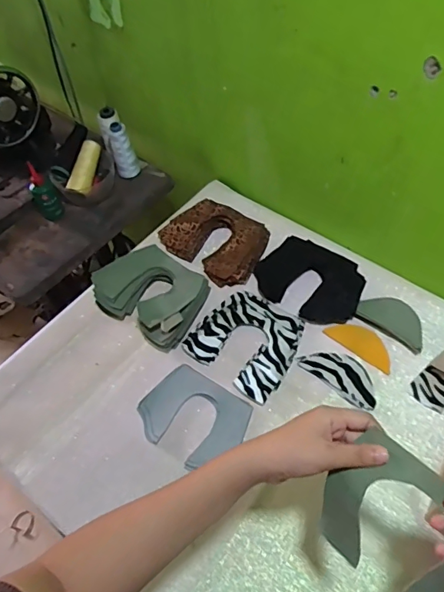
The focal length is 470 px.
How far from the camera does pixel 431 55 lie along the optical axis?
1.647 ft

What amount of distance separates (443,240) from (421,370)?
0.608 feet

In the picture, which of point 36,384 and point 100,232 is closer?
point 36,384

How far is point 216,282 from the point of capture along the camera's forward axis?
77.7cm

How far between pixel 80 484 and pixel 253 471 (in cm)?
31.8

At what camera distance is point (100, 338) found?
2.429 feet

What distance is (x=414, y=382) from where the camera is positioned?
25.73 inches

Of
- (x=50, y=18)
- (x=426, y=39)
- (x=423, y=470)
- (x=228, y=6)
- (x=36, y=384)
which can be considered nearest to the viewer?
(x=423, y=470)

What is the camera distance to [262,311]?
736 millimetres

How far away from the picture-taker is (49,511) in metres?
0.597

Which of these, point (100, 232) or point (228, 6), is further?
point (100, 232)

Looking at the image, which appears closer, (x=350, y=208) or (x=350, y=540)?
(x=350, y=540)

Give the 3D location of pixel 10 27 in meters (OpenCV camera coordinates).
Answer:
(-0.460, -0.582, 1.018)

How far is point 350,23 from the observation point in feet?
1.761

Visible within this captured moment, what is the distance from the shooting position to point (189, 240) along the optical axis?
822 millimetres

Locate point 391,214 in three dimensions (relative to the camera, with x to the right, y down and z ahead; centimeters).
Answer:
(24.7, -11.8, 67.7)

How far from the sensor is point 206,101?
81.0 cm

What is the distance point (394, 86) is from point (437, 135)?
3.09 inches

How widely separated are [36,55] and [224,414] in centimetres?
88.6

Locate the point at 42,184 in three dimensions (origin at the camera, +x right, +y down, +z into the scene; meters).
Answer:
(-0.330, -0.204, 0.860)

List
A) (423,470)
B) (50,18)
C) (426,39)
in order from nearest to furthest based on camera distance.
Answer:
(423,470) → (426,39) → (50,18)

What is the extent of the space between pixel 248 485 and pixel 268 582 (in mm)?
212

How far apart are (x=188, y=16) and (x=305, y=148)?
26.1 cm
